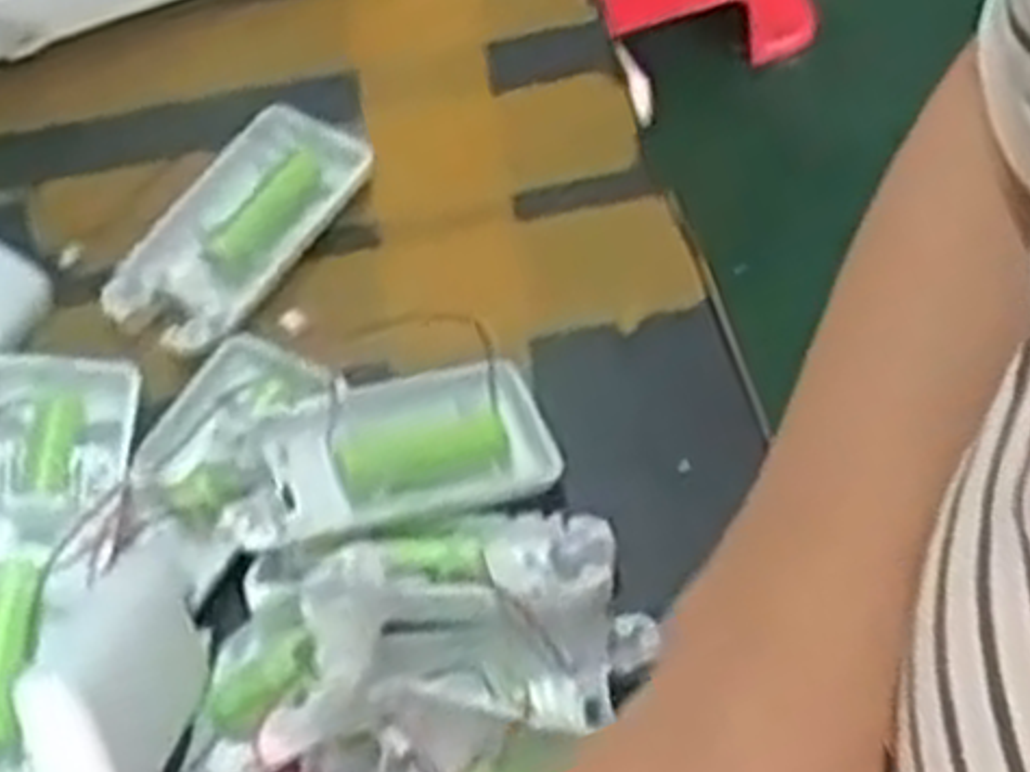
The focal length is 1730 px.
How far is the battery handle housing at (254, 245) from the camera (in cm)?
56.0
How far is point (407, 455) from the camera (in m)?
0.473
